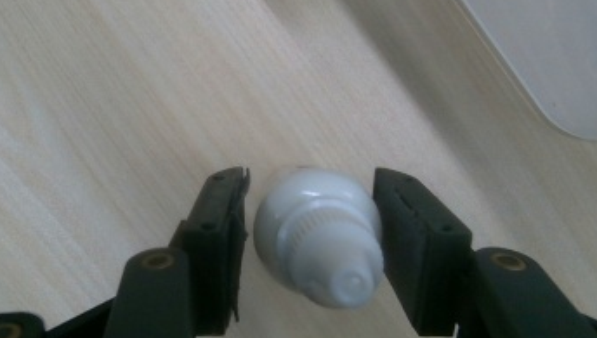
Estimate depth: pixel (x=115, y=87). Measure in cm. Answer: From the lens, pixel (x=115, y=87) is about 13.0 centimetres away.
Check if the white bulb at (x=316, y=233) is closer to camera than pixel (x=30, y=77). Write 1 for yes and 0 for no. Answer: 1
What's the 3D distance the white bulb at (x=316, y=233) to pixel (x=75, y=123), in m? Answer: Taking depth into account, the white bulb at (x=316, y=233) and pixel (x=75, y=123) are 0.102 metres apart.
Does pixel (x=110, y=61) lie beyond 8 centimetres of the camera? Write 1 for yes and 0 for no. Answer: 1
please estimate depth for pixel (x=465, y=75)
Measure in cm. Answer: From where the picture was taken, pixel (x=465, y=75) is about 14.2 centimetres away.
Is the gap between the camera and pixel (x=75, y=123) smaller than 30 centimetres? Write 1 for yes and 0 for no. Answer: 1
